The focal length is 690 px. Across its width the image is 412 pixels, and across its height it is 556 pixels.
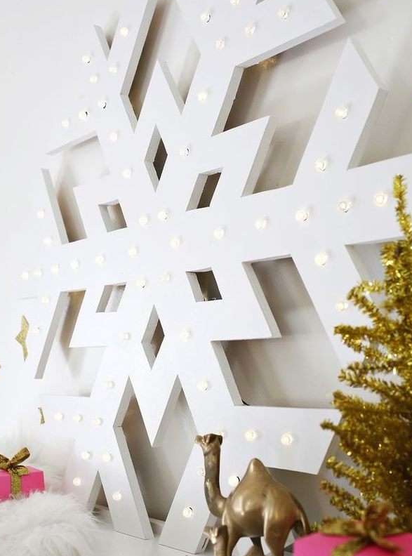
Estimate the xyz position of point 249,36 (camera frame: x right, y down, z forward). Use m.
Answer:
(0.07, -0.41, 1.17)

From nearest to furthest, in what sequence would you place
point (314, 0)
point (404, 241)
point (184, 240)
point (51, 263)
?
point (404, 241) < point (314, 0) < point (184, 240) < point (51, 263)

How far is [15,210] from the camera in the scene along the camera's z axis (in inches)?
73.2

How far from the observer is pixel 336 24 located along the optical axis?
1.05 meters

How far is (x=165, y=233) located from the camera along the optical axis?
4.27 ft

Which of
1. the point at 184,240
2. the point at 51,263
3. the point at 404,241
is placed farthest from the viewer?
the point at 51,263

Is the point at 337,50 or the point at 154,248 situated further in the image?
the point at 154,248

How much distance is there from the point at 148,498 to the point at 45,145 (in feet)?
2.97

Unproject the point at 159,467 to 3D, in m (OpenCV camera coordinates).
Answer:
(-0.09, 0.38, 1.39)

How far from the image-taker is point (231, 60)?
1201 mm

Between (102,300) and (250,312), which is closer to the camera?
(250,312)

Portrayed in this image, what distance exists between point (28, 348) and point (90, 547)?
65cm

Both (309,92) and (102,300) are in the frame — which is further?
(102,300)

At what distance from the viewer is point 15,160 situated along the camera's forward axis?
1869 millimetres

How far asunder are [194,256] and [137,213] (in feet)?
0.63

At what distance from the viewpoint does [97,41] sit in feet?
5.00

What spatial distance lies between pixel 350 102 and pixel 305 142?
14cm

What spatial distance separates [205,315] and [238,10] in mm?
533

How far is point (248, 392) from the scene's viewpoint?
1225 mm

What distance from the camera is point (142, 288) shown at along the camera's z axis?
135cm

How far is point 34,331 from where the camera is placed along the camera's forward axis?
1.68 meters

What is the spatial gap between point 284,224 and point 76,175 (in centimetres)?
73

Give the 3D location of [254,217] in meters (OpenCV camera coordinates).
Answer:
(0.08, -0.10, 1.14)
